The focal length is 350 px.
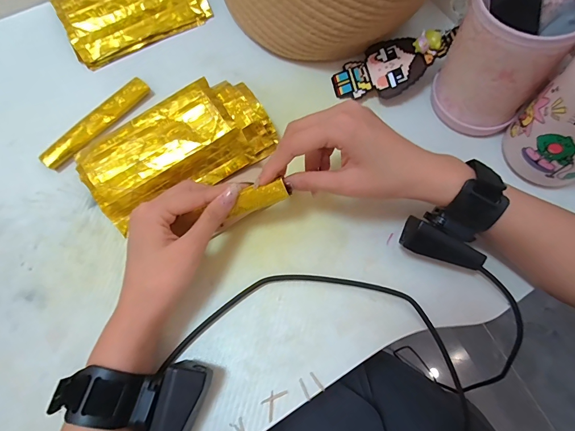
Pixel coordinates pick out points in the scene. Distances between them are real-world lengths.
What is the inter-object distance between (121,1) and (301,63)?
0.743ft

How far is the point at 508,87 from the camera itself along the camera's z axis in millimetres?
303

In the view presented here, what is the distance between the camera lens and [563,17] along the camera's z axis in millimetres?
302

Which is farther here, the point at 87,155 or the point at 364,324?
the point at 87,155

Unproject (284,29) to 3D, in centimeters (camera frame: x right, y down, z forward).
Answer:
(-0.3, -20.3, 38.0)

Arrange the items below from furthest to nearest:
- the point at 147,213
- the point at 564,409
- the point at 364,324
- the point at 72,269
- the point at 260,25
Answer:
the point at 564,409 > the point at 260,25 > the point at 72,269 > the point at 364,324 > the point at 147,213

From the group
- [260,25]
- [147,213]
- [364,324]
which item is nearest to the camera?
[147,213]

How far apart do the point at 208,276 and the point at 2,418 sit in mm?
194

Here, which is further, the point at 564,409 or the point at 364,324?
the point at 564,409

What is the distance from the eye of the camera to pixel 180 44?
43.2 cm

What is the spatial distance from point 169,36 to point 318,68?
7.36 inches

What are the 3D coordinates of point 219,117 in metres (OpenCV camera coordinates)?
(-0.065, -0.096, 0.345)

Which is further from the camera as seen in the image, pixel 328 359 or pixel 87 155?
pixel 87 155

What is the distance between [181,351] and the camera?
0.307 m

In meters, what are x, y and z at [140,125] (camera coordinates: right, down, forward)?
(-0.142, -0.088, 0.350)

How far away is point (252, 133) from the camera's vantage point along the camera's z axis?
1.165ft

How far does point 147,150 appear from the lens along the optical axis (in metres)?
0.343

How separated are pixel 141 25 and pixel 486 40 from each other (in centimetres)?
38.1

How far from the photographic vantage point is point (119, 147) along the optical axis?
1.129 ft

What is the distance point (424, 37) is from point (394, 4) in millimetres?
63

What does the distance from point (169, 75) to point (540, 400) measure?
122.5 cm

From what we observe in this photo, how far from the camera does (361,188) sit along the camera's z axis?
0.886 feet

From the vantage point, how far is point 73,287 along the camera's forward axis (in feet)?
1.112
